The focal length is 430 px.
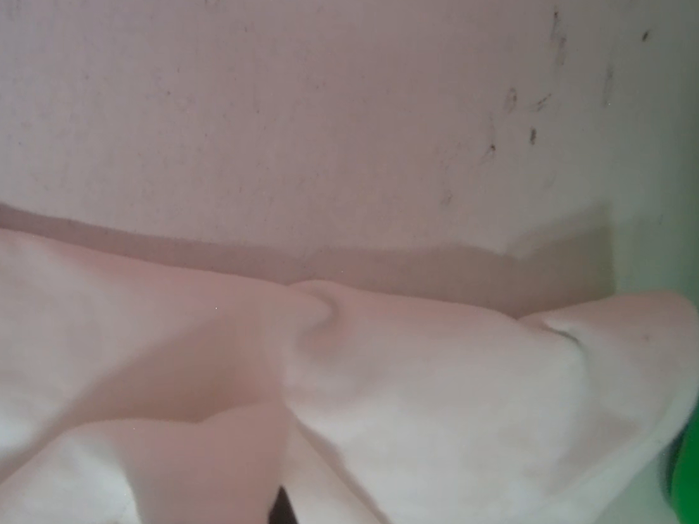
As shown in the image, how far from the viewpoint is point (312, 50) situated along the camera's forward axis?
0.122 m

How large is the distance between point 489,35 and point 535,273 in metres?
0.077

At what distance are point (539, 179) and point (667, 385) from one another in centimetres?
6.8

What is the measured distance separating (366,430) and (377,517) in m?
0.030

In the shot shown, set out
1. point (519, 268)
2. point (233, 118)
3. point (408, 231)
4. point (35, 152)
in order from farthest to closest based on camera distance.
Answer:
point (519, 268) > point (408, 231) > point (233, 118) > point (35, 152)

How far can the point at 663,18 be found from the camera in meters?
0.177

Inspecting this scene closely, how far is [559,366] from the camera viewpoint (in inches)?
5.79

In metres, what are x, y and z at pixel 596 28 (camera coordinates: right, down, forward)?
(0.079, -0.073, 0.165)

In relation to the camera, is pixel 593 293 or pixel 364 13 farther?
pixel 593 293

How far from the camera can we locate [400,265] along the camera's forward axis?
146mm

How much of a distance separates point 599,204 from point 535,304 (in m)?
0.041

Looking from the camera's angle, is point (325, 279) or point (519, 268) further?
point (519, 268)

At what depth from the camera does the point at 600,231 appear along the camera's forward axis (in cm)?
18.1

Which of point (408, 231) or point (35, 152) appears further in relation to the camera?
point (408, 231)

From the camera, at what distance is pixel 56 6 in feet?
0.300

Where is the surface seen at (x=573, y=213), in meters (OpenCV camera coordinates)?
(0.077, -0.016, 0.174)

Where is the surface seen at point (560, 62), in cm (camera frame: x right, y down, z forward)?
(6.7, -6.2, 16.1)

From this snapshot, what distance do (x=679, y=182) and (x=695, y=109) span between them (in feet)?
0.082

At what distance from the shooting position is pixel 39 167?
0.094 m

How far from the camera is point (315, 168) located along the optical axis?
128mm

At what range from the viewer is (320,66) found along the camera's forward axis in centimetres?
12.4

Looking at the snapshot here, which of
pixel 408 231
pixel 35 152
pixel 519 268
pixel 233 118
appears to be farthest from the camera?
pixel 519 268
